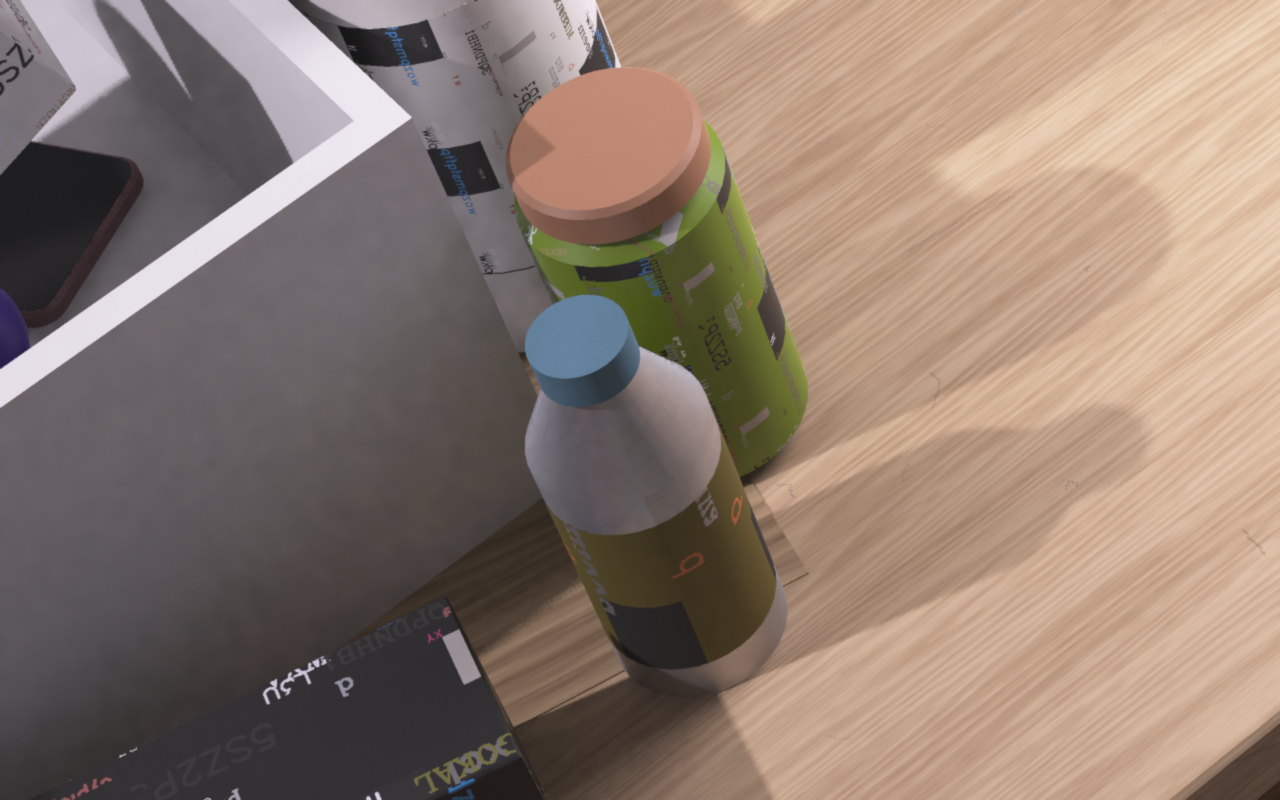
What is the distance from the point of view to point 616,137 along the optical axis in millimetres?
1150

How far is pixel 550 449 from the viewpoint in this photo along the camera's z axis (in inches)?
43.88

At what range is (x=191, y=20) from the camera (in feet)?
4.099

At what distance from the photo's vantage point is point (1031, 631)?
116.8 cm

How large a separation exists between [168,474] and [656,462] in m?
0.147

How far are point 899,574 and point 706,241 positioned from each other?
0.401ft

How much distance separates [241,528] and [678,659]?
13.7 centimetres

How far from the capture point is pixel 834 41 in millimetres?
1343

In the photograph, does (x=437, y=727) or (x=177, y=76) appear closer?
(x=437, y=727)

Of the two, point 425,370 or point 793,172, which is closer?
point 425,370

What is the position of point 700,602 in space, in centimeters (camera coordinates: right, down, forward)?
(1.8, 5.9, 115.1)

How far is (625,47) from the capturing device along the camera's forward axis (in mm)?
1368

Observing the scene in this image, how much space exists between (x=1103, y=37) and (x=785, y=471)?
197mm

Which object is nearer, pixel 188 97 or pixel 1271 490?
pixel 1271 490

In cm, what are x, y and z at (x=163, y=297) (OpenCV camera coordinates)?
(-13.4, -2.9, 110.8)

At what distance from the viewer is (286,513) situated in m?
1.186

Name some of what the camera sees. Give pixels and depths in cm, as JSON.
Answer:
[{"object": "bottle", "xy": [649, 504], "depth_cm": 111.4}]

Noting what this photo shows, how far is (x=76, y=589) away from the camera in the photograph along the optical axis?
1152 mm
